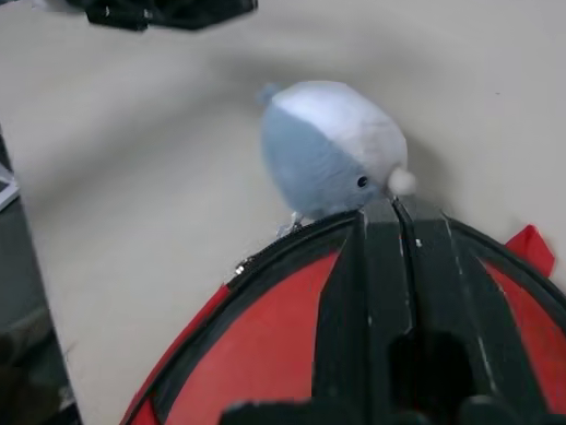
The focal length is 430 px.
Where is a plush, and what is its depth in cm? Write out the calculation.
Position in the image: (335, 152)
Edges: (264, 161), (396, 125)
Apparent span = √((396 − 264)² + (161 − 125)²) = 137 px
True span ≈ 6.7 cm
Distance = focal length × true span ÷ apparent span = 430 × 6.7 ÷ 137 = 21.0 cm
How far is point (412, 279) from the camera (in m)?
0.07
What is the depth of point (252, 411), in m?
0.05
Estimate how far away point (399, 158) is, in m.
0.20
